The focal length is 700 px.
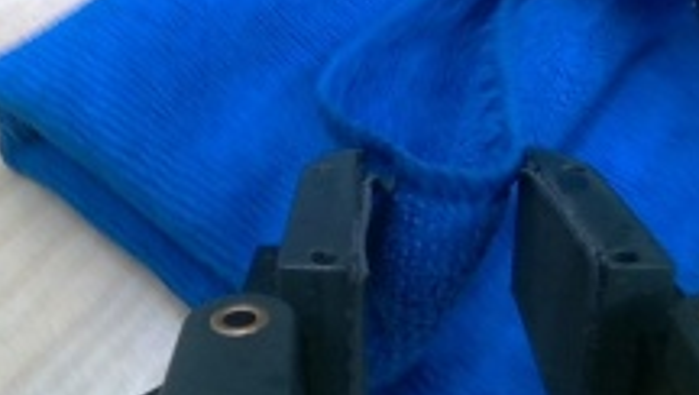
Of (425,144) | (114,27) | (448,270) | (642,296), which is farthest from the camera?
(114,27)

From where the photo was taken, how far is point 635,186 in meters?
0.160

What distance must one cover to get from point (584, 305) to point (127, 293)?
98 millimetres

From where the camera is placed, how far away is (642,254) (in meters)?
0.074

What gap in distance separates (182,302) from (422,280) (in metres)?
0.063

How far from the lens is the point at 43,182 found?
15.3cm

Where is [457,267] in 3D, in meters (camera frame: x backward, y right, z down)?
(-0.100, 0.016, 0.010)

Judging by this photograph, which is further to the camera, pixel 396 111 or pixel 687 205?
pixel 687 205

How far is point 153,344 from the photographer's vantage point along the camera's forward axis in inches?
5.48

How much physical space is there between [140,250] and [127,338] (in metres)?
0.018

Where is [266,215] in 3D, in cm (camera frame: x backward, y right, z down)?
(-13.3, -1.5, 0.3)

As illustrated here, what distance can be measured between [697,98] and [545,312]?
11.6cm

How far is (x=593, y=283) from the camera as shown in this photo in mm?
74

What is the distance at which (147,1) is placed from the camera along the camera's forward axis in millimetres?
151

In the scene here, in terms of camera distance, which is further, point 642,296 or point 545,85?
point 545,85

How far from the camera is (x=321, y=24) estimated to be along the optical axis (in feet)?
0.531

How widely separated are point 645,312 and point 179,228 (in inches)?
3.53

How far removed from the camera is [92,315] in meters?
0.141

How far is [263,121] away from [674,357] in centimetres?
9.5

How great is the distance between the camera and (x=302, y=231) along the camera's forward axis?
0.081 m

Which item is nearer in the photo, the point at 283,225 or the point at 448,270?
the point at 448,270

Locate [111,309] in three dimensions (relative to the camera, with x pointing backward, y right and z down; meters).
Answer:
(-0.142, -0.047, 0.022)

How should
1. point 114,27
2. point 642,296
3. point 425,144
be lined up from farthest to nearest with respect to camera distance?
point 114,27, point 425,144, point 642,296
